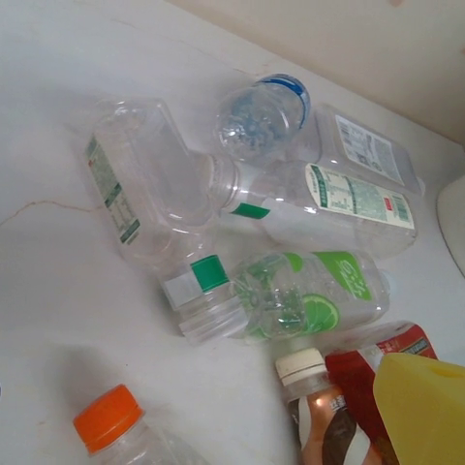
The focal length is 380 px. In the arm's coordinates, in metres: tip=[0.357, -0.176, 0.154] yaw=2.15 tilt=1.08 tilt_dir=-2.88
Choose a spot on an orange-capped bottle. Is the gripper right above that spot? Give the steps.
Orange-capped bottle: at (110, 424)
Where the gripper would land: (55, 420)
Offset right in the image ≈ 0.018 m
Offset up in the image ≈ -0.004 m
Image right, in the arm's axes = (cos(yaw), sin(yaw)) = (cos(2.15), sin(2.15)) = (-0.547, 0.837)
Image up, in the arm's axes = (-sin(yaw), cos(yaw)) = (-0.837, -0.547)
Move = offset right · image right + offset up · image up = 0.018 · (-0.547, 0.837) + (-0.004) · (-0.837, -0.547) = (-0.006, 0.017) m
New position = tip + move = (0.357, -0.176) + (-0.006, 0.017) = (0.351, -0.159) m
Distance to move = √((-0.006)² + 0.017²) = 0.018 m
Lined up (within 0.02 m)? 0.018 < 0.02, so yes
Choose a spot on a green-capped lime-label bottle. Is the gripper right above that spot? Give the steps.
Green-capped lime-label bottle: at (294, 295)
Where the gripper would land: (55, 420)
Offset right in the image ≈ 0.123 m
Offset up in the image ≈ 0.069 m
Image right, in the arm's axes = (cos(yaw), sin(yaw)) = (cos(2.15), sin(2.15)) = (-0.547, 0.837)
Image up, in the arm's axes = (-sin(yaw), cos(yaw)) = (-0.837, -0.547)
Move = offset right · image right + offset up · image up = 0.123 · (-0.547, 0.837) + 0.069 · (-0.837, -0.547) = (-0.125, 0.065) m
New position = tip + move = (0.357, -0.176) + (-0.125, 0.065) = (0.232, -0.111) m
Distance to move = √((-0.125)² + 0.065²) = 0.141 m
Lined up (within 0.02 m)? 0.141 ≥ 0.02, so no
